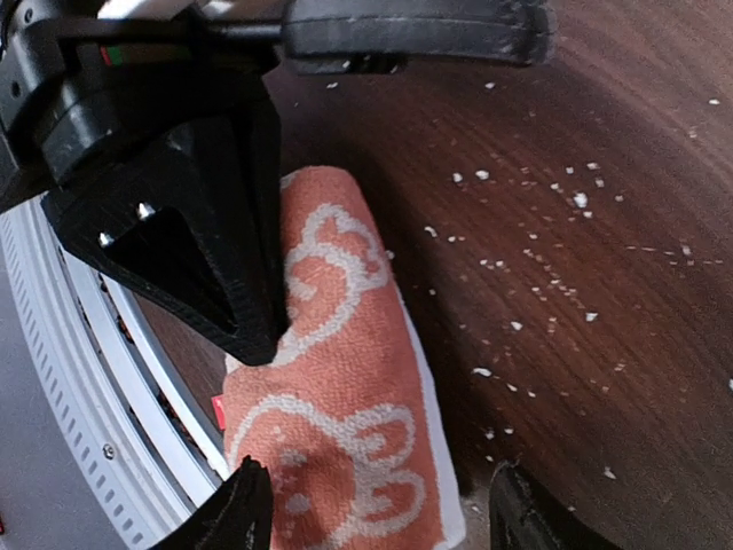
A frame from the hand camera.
How far do you reckon the surface at (690, 149) is from the surface at (198, 173), in centimetres? 18.0 cm
Let me know the depth of the surface at (690, 149). Use centimetres. 12.0 cm
Guess how far the surface at (198, 173) is from the lens. Use centimetres. 7.7 cm
